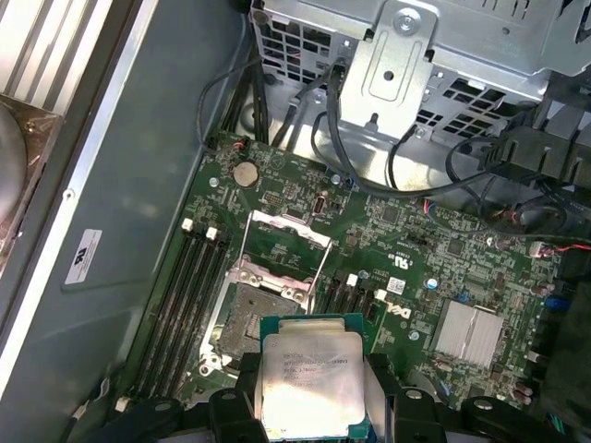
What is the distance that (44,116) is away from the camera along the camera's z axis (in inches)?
12.69

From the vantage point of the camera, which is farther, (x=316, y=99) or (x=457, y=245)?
(x=316, y=99)

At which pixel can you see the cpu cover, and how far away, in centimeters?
(288, 245), 29.9 centimeters

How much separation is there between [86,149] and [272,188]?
0.16 metres

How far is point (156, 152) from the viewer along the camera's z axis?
0.734 feet

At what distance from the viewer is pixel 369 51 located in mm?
225

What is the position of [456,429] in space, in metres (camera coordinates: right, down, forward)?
(0.043, 0.054, 0.096)

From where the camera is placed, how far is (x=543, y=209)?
11.82 inches

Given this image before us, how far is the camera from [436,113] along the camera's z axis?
28.4cm

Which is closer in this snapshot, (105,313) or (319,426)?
(319,426)

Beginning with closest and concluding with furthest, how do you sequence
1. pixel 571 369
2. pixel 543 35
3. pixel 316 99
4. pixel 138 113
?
pixel 138 113, pixel 543 35, pixel 571 369, pixel 316 99

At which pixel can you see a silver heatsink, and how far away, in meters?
(471, 329), 0.282 meters

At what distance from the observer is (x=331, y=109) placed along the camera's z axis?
23.4 cm

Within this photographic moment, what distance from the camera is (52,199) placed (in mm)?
153

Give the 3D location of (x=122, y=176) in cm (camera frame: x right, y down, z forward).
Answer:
(-9.0, -2.6, 19.1)

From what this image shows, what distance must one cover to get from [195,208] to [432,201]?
19.2 centimetres

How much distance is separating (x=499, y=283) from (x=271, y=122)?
9.13 inches

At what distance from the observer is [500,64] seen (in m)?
0.22

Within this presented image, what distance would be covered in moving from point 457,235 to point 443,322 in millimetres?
70
